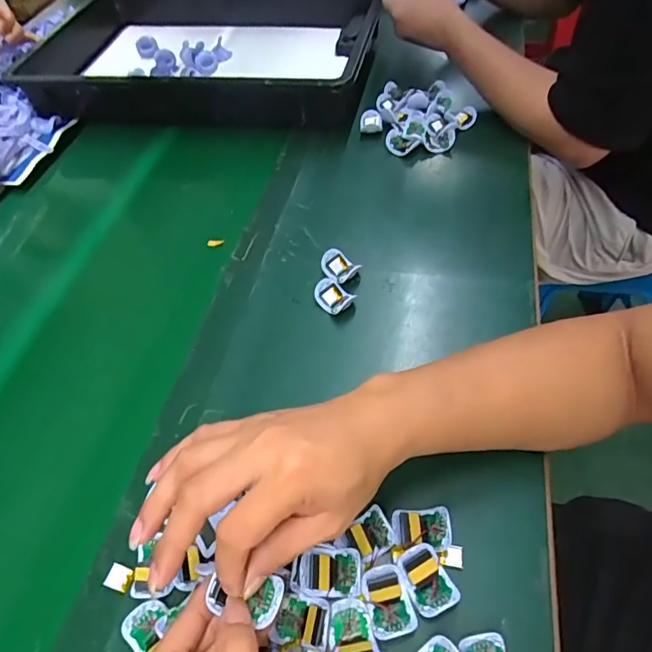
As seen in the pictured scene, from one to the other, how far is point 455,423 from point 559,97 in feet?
1.569

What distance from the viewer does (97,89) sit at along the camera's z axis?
2.334ft

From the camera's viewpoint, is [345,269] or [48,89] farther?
[48,89]

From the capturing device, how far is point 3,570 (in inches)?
21.00

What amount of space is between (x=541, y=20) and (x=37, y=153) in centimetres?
89.5

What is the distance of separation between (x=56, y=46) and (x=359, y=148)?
0.706 meters

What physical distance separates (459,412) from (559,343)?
10.9 cm

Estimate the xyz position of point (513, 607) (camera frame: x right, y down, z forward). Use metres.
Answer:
(0.129, 0.194, 0.328)

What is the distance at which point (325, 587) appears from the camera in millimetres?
331

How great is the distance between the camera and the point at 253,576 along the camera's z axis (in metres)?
0.276

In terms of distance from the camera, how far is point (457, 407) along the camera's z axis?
325mm

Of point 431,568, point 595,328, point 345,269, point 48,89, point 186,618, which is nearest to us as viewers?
point 186,618

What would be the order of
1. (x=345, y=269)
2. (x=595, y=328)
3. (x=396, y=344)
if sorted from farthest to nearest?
(x=345, y=269), (x=396, y=344), (x=595, y=328)

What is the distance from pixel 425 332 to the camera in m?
0.470

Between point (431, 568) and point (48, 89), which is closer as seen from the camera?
point (431, 568)

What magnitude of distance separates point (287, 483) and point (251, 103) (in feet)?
1.929

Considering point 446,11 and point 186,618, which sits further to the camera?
point 446,11

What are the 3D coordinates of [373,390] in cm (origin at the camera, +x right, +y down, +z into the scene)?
(3.2, 4.5, 32.9)

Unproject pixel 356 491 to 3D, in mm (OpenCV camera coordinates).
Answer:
(18, 98, 283)

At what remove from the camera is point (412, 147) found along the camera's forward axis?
643 mm

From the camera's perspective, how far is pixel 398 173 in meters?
0.654

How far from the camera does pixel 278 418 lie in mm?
301

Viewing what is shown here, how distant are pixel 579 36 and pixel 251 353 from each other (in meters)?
0.812
